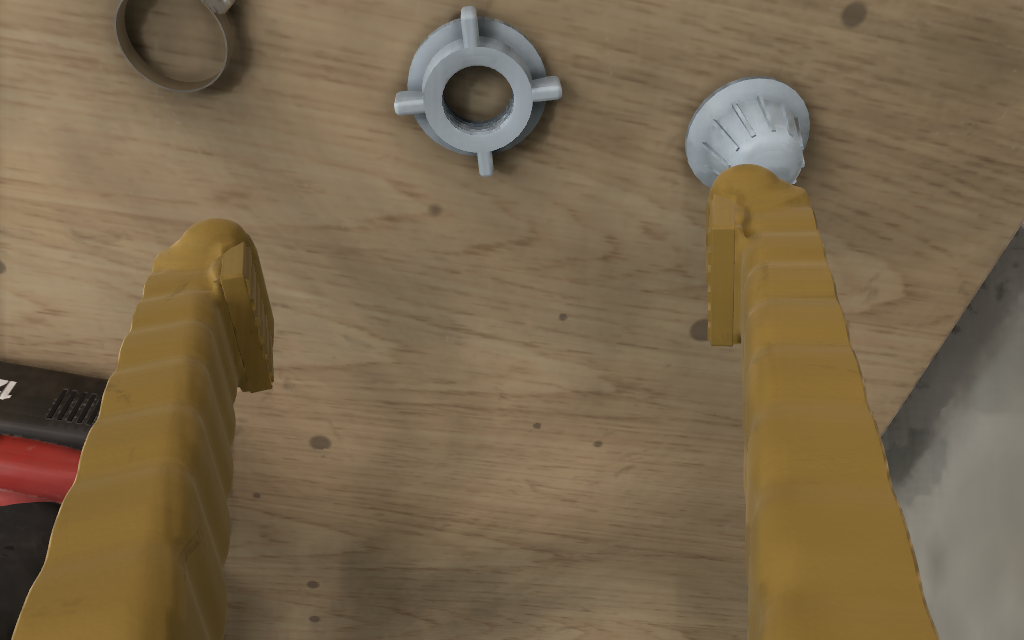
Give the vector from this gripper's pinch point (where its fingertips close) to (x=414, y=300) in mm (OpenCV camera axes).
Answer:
(-41, 8, 162)

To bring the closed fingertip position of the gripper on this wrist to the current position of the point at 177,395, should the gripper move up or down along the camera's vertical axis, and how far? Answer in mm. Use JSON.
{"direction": "down", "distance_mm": 31}

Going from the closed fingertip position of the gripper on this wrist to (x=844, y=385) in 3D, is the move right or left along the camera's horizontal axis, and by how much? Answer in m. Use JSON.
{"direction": "right", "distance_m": 0.059}

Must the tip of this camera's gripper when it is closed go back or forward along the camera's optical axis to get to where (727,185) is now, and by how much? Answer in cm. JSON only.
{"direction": "back", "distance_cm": 2.1}

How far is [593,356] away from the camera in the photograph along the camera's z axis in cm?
42.2

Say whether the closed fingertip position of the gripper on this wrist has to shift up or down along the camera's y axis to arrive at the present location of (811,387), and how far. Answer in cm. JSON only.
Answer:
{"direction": "down", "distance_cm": 2.8}

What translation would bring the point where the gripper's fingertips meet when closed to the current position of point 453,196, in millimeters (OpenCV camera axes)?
(-19, -38, 129)

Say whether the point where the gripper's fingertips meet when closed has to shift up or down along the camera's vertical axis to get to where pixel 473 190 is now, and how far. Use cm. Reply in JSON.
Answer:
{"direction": "up", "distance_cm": 4.1}

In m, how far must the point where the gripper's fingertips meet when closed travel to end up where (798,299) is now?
0.102

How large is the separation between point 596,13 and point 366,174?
12.0cm

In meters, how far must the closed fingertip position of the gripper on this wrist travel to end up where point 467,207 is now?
0.137

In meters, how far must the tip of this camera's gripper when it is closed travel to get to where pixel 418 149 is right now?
0.132

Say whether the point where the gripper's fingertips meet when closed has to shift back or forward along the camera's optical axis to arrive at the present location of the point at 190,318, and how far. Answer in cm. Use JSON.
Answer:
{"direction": "back", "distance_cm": 5.6}

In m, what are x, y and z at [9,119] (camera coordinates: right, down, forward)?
(-0.210, -0.084, 0.331)

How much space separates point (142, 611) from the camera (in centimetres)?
9.3

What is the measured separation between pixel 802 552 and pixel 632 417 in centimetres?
36.2

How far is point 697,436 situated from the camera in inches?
18.14

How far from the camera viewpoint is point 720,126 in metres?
0.333

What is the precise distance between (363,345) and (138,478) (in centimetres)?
29.4

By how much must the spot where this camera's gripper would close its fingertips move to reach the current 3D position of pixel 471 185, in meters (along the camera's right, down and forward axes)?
(-0.010, -0.043, 0.126)
